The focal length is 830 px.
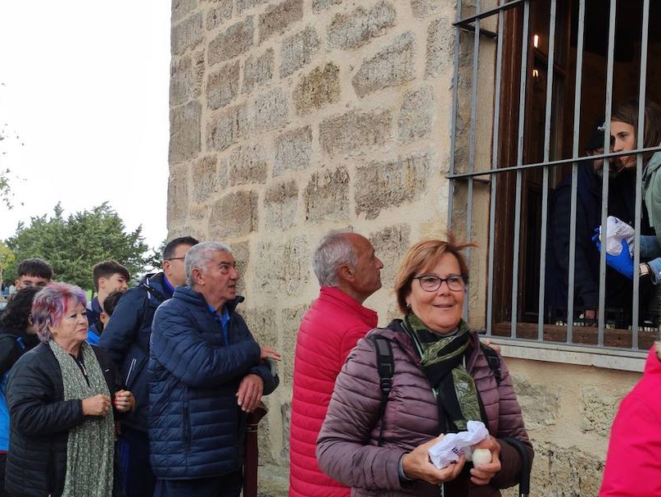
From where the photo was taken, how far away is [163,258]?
4.39m

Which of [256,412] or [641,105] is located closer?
[641,105]

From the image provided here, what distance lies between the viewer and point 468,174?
10.7ft

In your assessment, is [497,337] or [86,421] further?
[86,421]

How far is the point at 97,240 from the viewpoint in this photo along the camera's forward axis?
2610 cm

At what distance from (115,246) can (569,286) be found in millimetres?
24503

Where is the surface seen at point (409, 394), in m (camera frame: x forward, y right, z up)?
(2.17, 0.21, -0.39)

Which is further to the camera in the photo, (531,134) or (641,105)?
(531,134)

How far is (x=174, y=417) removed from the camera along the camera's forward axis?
3.42 m

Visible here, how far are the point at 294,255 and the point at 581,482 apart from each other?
2041 mm

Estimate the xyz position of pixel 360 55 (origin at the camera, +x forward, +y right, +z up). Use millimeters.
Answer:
(3859, 144, 895)

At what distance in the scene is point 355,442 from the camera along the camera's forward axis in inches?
86.5

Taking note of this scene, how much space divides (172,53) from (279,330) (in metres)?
2.31

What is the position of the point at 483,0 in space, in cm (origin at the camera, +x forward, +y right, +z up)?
(337, 63, 102)

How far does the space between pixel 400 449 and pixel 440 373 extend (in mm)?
225

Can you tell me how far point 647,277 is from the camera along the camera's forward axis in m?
2.77

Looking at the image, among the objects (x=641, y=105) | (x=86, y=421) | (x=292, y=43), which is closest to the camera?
(x=641, y=105)

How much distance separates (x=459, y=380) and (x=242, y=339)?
1.65 metres

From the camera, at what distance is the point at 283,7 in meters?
4.46

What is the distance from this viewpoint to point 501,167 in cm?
319

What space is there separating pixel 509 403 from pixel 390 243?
141 centimetres

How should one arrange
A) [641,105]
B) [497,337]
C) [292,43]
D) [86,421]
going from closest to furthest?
[641,105], [497,337], [86,421], [292,43]

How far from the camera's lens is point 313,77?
4195 mm
